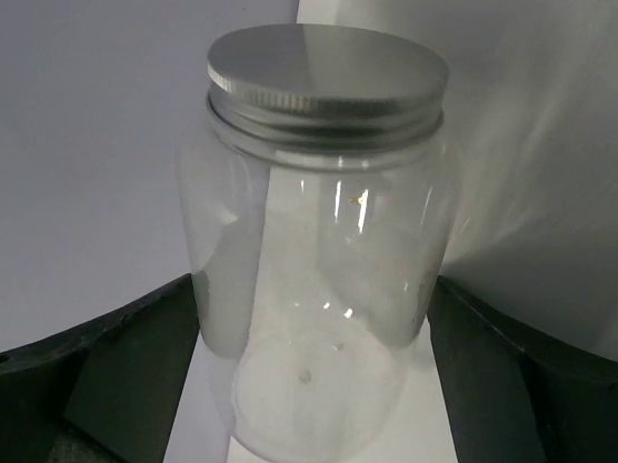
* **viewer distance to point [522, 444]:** 7 cm
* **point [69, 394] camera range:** 8 cm
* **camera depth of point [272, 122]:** 10 cm
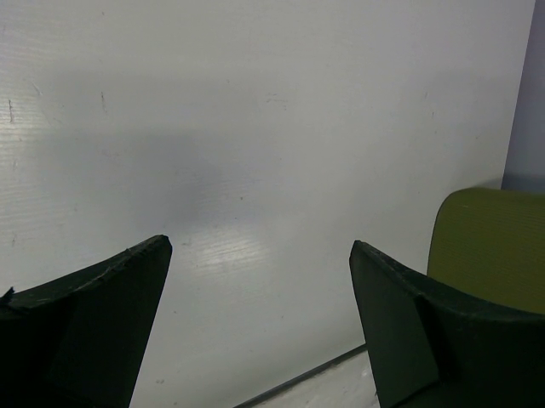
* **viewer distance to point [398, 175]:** 50 cm
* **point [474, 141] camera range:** 59 cm
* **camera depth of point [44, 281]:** 28 cm
